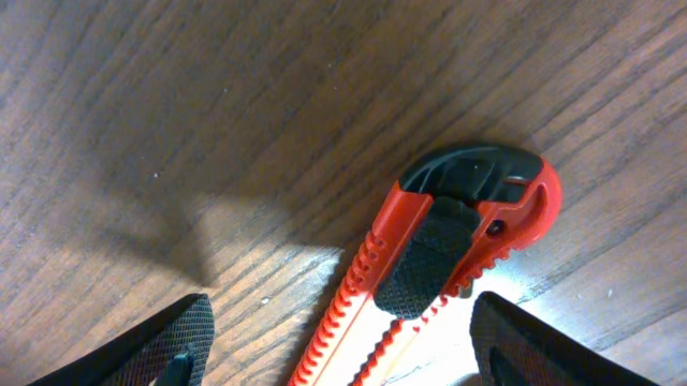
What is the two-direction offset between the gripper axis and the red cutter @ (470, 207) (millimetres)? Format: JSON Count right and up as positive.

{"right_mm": 31, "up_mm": 33}

